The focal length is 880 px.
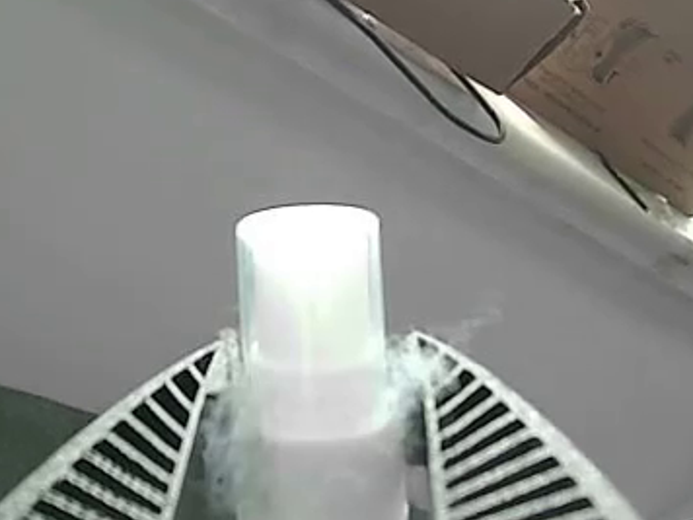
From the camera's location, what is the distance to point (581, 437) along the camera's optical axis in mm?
622

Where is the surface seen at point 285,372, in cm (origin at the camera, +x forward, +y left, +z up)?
(12.0, 0.8, -1.5)

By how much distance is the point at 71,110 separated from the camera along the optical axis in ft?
1.270

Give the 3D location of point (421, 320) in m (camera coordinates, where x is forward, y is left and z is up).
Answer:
(0.519, -0.044, -0.035)

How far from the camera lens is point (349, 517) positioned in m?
0.120

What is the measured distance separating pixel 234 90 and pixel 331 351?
302mm

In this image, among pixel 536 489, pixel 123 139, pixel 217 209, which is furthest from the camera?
pixel 217 209

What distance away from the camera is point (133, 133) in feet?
1.317

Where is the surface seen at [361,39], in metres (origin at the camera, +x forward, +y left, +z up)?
(0.374, -0.006, 0.094)

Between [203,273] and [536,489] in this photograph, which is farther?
[203,273]

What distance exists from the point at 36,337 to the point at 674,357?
1.332 ft

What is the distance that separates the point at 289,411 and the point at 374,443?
1.2 cm

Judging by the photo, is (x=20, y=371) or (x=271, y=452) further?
(x=20, y=371)

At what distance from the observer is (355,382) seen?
12.0 cm

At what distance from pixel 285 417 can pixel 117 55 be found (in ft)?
0.975

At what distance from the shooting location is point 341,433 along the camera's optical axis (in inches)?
4.63

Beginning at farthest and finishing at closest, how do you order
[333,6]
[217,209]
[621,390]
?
[621,390] → [217,209] → [333,6]

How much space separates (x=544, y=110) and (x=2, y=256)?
30.2cm

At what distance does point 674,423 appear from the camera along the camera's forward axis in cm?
64.0

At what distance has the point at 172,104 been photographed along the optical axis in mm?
399

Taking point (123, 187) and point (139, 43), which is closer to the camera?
point (139, 43)

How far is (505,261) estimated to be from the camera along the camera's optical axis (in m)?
0.508

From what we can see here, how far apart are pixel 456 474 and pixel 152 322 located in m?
0.379
